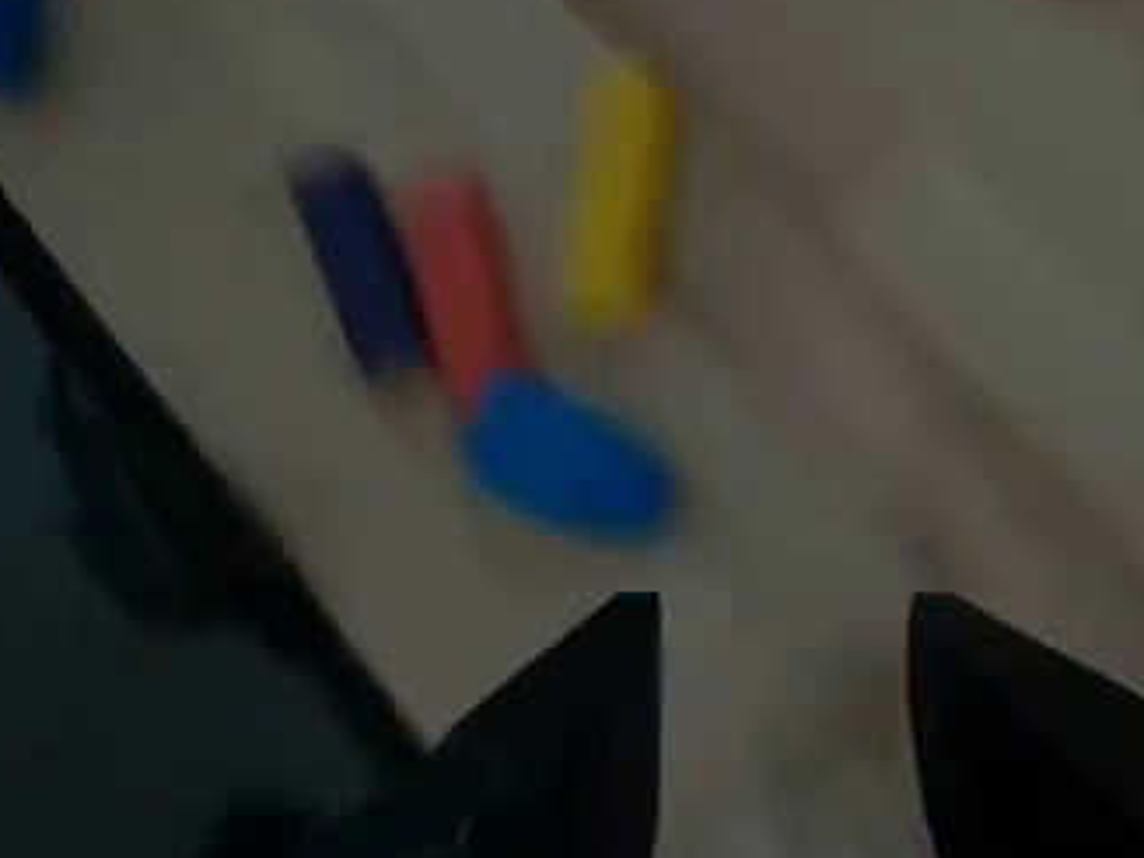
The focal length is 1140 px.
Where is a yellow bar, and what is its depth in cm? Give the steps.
Location: (624, 173)
Opposite edges: (603, 331), (638, 64)
Size in pixels = sqrt((638 - 603)^2 + (331 - 64)^2) = 269 px
True size ≈ 8.2 cm
Distance from the camera = focal length * true size / size in pixels = 1140 * 8.2 / 269 = 34.8 cm
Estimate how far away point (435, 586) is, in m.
0.367
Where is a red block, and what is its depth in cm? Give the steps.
Location: (453, 229)
Opposite edges: (422, 306), (507, 286)
Size in pixels = sqrt((507 - 422)^2 + (306 - 286)^2) = 87 px
True size ≈ 2.7 cm
Distance from the camera = focal length * true size / size in pixels = 1140 * 2.7 / 87 = 35.4 cm
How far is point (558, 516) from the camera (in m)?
0.326
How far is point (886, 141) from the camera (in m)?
0.340
